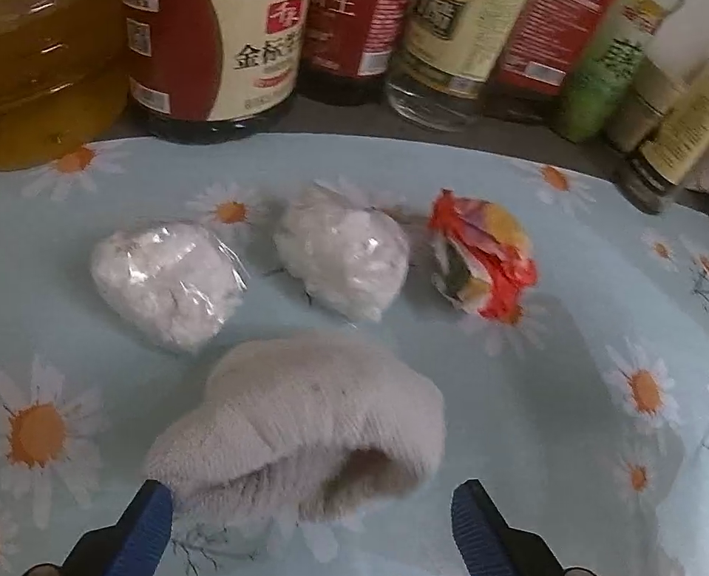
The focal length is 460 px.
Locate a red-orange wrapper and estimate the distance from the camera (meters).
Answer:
(482, 264), 0.188 meters

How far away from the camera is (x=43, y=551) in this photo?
11.9cm

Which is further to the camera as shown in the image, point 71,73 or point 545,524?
point 71,73

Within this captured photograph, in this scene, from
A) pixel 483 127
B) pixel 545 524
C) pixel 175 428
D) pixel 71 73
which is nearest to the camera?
pixel 175 428

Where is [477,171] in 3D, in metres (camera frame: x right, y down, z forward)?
(0.078, -0.075, 0.276)

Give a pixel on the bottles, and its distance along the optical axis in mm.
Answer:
(210, 47), 187 mm

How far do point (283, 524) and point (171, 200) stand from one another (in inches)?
6.32

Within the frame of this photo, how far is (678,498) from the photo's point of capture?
191 millimetres

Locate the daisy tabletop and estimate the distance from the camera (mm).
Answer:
[571, 336], 227 mm

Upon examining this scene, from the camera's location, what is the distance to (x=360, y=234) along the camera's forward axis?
170 millimetres

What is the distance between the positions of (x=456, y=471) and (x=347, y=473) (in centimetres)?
5.7

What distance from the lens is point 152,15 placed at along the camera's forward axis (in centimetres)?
17.0

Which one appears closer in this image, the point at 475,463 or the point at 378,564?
the point at 378,564

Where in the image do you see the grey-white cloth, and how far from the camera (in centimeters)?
[306,424], 11.4 centimeters

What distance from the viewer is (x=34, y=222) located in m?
0.191

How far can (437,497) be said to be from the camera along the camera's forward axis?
0.166 meters

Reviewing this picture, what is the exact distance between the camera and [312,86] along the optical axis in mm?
271

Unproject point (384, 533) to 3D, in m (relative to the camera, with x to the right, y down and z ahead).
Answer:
(0.013, 0.092, 0.154)

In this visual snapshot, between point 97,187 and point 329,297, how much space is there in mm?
139

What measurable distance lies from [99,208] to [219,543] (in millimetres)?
169

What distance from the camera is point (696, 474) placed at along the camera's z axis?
0.203 meters
